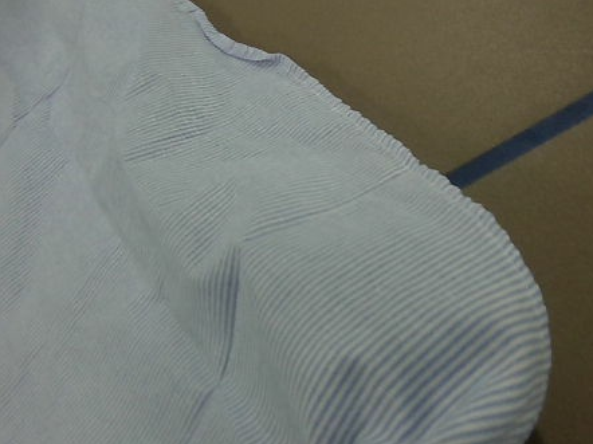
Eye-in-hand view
Depth reading at the spot at pixel (533, 164)?
[A] 25.5 centimeters
[B] 15.6 centimeters
[C] 5.8 centimeters
[D] 9.5 centimeters
A
Let me know the depth of the spot at pixel (558, 319).
[A] 23.1 centimeters
[B] 12.8 centimeters
A
In this picture, how far from the camera is the spot at pixel (160, 405)?
[A] 43.1 centimeters
[B] 74.6 centimeters
[C] 24.9 centimeters
[D] 129.1 centimeters
C
